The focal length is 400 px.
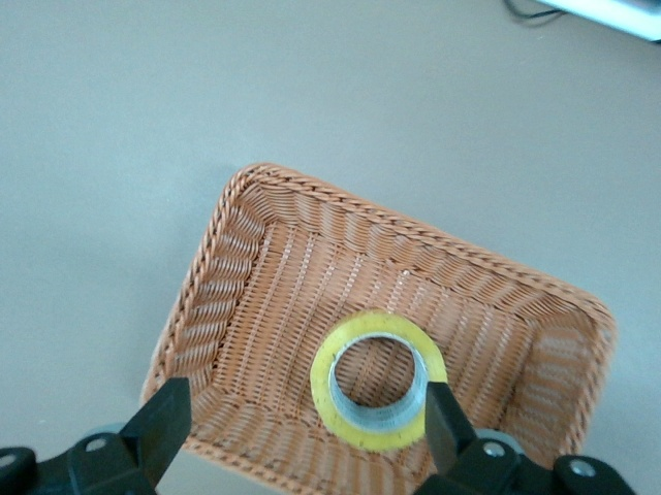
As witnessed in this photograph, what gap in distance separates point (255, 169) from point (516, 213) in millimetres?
251

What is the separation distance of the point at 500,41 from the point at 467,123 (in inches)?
3.56

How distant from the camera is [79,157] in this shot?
398 millimetres

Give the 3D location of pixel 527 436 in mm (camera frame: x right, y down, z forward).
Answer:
(170, 163, 349)

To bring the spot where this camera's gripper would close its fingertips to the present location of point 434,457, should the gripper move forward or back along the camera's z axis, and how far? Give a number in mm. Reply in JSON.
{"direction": "back", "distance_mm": 29}

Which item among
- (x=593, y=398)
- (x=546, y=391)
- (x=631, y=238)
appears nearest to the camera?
(x=593, y=398)

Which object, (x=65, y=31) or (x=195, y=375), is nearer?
(x=195, y=375)

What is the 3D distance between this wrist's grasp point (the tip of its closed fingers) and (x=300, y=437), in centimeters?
23.1

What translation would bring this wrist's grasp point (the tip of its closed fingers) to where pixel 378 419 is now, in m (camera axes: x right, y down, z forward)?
(0.050, 0.085, 0.186)

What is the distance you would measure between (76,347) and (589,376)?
18.26 inches

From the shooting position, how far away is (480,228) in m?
0.388

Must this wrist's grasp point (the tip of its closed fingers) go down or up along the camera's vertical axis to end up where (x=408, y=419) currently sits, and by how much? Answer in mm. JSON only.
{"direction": "down", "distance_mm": 78}

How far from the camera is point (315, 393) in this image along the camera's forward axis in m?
0.332

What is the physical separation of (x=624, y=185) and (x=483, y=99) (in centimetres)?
16.1

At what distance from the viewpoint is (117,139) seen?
39.8 cm

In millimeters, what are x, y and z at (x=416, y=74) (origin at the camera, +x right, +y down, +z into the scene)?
(83, -177, 396)

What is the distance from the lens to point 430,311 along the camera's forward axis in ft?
1.251

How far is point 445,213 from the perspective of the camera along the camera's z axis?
0.389m

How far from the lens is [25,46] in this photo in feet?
1.324

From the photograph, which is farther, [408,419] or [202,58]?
[202,58]

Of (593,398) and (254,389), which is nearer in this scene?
(593,398)

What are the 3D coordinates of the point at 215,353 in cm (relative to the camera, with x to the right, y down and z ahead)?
(-11.3, 9.7, 38.1)

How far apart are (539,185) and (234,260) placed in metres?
0.301

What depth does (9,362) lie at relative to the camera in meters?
0.390

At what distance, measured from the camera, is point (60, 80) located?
15.81 inches

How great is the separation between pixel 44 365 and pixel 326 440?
0.285 m

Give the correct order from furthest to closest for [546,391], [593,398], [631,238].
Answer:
[631,238] > [546,391] > [593,398]
